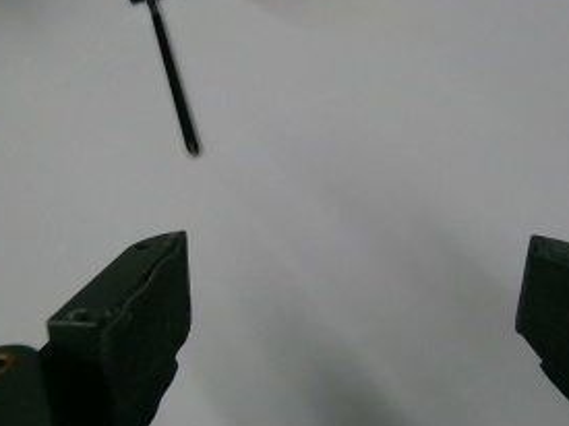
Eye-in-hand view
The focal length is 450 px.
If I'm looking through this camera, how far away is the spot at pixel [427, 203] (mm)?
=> 184 mm
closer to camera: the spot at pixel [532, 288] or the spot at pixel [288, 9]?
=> The spot at pixel [532, 288]
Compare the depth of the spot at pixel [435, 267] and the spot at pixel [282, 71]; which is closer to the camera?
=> The spot at pixel [435, 267]
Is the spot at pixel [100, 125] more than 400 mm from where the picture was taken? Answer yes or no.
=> No
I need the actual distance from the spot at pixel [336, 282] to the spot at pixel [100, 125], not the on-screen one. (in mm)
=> 145 mm
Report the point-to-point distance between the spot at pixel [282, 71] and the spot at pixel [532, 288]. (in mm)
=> 182 mm
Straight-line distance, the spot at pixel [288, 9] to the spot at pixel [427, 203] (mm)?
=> 156 mm
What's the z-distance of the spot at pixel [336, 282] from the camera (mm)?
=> 169 mm
